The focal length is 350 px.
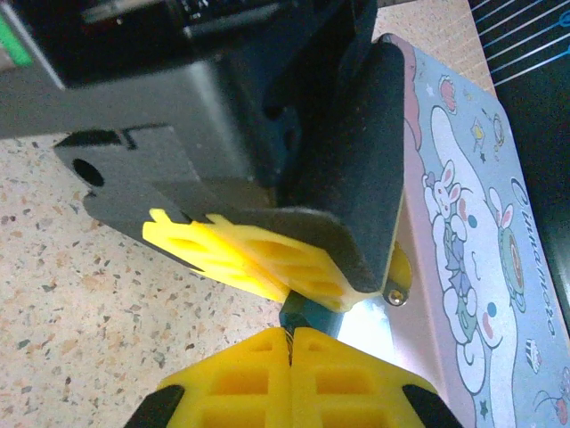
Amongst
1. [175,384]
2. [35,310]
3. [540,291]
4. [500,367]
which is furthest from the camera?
[540,291]

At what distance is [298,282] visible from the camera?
82 millimetres

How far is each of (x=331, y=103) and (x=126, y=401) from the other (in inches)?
4.57

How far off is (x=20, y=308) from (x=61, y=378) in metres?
0.025

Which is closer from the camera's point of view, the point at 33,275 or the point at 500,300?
the point at 33,275

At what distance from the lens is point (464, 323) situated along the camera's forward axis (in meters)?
0.118

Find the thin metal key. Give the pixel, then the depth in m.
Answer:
[288, 336], 0.085 m

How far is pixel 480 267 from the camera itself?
0.135 m

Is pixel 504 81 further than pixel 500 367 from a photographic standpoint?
Yes

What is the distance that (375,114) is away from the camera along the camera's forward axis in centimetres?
6.4

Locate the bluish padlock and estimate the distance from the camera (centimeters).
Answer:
(313, 315), 9.2 centimeters

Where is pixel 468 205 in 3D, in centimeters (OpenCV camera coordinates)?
(7.3, -0.5, 13.9)

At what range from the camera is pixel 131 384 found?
0.387 ft

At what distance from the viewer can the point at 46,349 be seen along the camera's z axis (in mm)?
106

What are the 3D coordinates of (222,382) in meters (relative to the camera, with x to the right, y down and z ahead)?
(-0.013, 0.034, 0.071)

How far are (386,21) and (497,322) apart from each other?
0.869ft

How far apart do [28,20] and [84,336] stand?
0.344ft

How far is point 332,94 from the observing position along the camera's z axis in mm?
62

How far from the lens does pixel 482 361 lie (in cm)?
12.0
